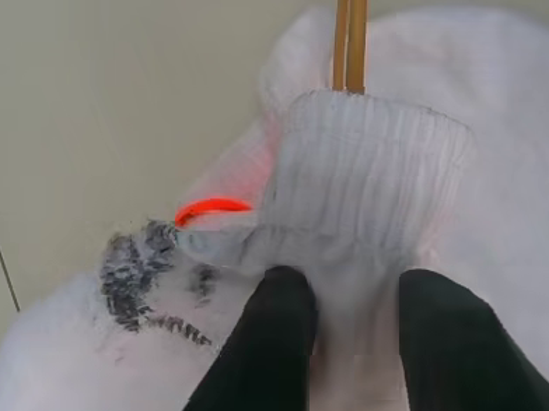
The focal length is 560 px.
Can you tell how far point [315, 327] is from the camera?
3.4 in
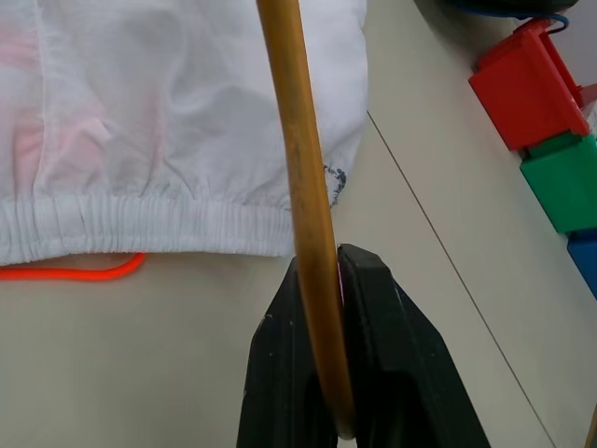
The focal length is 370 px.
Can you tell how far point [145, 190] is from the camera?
6.3 in
